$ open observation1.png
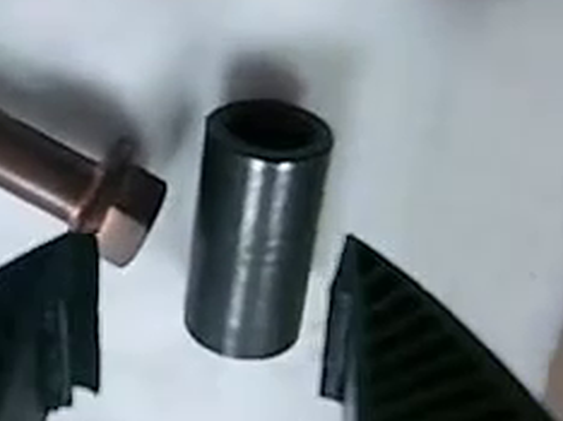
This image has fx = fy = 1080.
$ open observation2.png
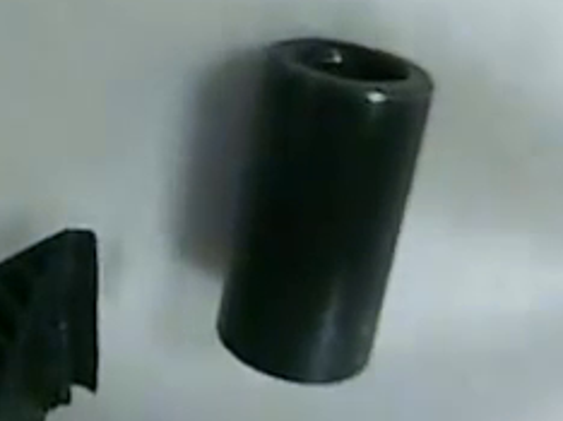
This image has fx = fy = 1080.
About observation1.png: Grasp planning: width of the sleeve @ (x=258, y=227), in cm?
1.7 centimeters
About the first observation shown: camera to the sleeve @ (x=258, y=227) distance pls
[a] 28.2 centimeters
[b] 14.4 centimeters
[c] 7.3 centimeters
[b] 14.4 centimeters
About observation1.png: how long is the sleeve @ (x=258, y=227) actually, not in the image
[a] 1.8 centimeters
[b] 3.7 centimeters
[b] 3.7 centimeters
